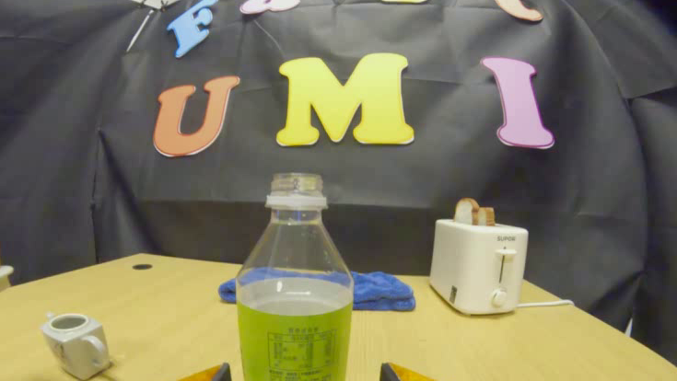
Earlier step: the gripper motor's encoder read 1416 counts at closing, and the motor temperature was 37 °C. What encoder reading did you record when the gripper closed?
The encoder read 1416 counts when the gripper closed.

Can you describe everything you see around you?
I see a light wooden table with an open plastic bottle in front of me, a small white cup-like container with a handle on the left, a blue cloth behind the bottle and a white toaster holding bread on the right. Behind the table hangs a dark sheet with colourful letters on it. The tips of my gripper show at the bottom of the view.

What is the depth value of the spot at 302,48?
85.3 cm.

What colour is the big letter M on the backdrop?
Yellow.

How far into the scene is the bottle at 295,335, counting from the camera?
11.7 cm.

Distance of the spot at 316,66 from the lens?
82.2 cm.

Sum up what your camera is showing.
It shows a wooden table with a bottle, a toaster with bread, a blue cloth and a small white container in front of a dark backdrop with colourful letters.

